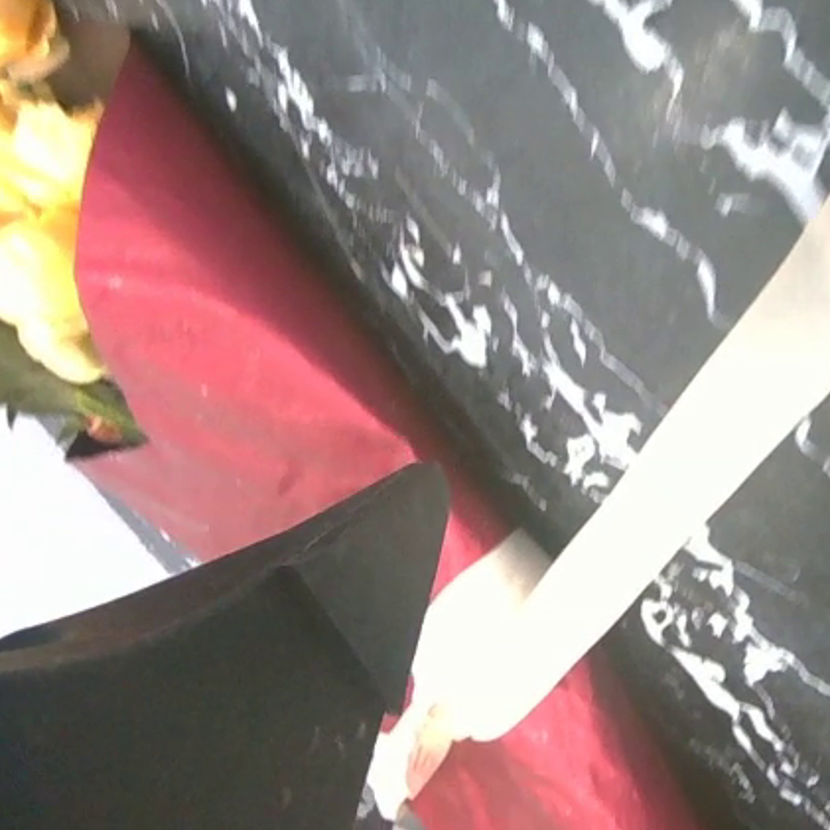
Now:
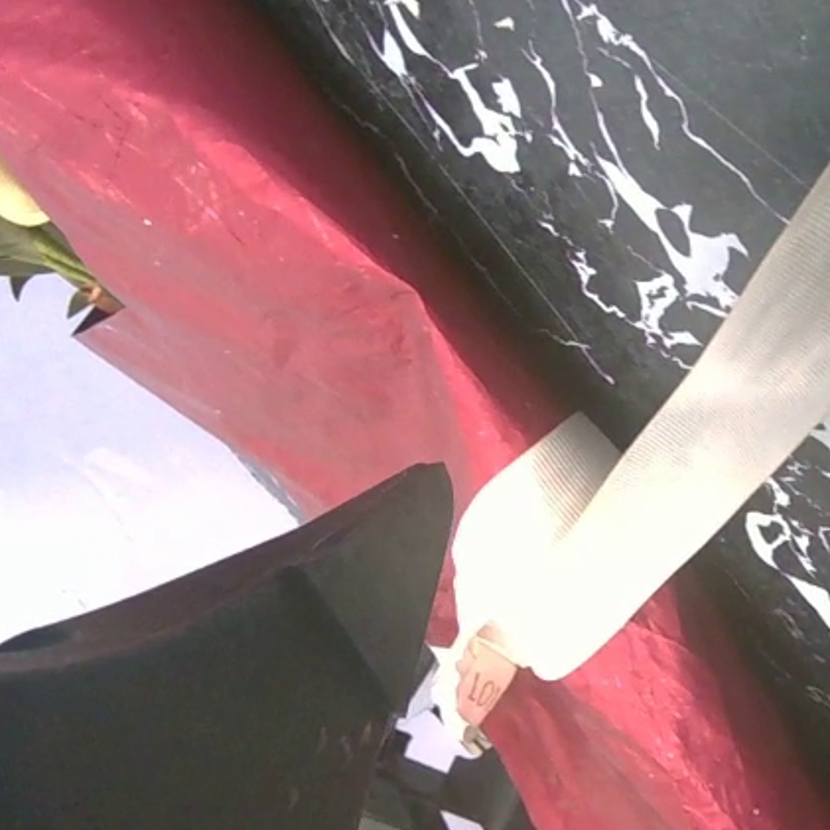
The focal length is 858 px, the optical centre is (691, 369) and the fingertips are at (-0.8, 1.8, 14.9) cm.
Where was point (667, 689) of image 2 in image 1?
[582, 739]
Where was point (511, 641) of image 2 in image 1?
[451, 718]
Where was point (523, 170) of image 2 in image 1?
[489, 366]
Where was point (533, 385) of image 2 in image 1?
[487, 509]
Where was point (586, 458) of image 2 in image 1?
[525, 564]
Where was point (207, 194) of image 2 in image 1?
[253, 372]
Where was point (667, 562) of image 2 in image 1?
[584, 638]
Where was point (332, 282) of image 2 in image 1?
[344, 436]
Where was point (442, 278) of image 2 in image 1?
[423, 432]
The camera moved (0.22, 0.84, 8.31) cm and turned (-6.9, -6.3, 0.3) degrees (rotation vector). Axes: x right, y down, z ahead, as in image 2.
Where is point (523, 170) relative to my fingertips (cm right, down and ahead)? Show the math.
In image 1: (489, 366)
Lens distortion: small
With the camera's turn undone = (489, 366) rotated by (6.9, 6.3, -0.3) degrees = (585, 264)
Parallax in y = 264 - 170 = 94 px
Pixels from centre = 264 - 369 = -105 px
Depth = (focal length × move down - pixels from centre × move ahead) / parallax = (858 × 0.84 - (-105) × 8.31) / 94 = (720.72 - (-872.55)) / 94 = 1593.27 / 94 = 16.9 cm
Right of the camera = (x - centre x) × depth / focal length = (523 - 691) × 16.9 / 858 = -3.3 cm
Down from the camera = (y - centre y) × depth / focal length = (170 - 369) × 16.9 / 858 = -3.9 cm
Offset = (right, down, depth) - fingertips = (-3.3, -3.9, 16.9) - (-0.8, 1.8, 14.9) = (-2.5, -5.7, 2.0) cm
Between the fingers? no
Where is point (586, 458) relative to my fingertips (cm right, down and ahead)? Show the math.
In image 1: (525, 564)
Lens distortion: small
With the camera's turn undone = (525, 564) rotated by (6.9, 6.3, -0.3) degrees = (624, 456)
Parallax in x = 624 - 586 = 38 px
Pixels from centre = 624 - 691 = -67 px
Depth = (focal length × move right - pixels from centre × move ahead) / parallax = (858 × 0.22 - (-67) × 8.31) / 38 = (188.76 - (-556.77)) / 38 = 745.53 / 38 = 19.6 cm
Right of the camera = (x - centre x) × depth / focal length = (586 - 691) × 19.6 / 858 = -2.4 cm
Down from the camera = (y - centre y) × depth / focal length = (458 - 369) × 19.6 / 858 = 2.0 cm
Offset = (right, down, depth) - fingertips = (-2.4, 2.0, 19.6) - (-0.8, 1.8, 14.9) = (-1.6, 0.2, 4.7) cm
Between the fingers? no
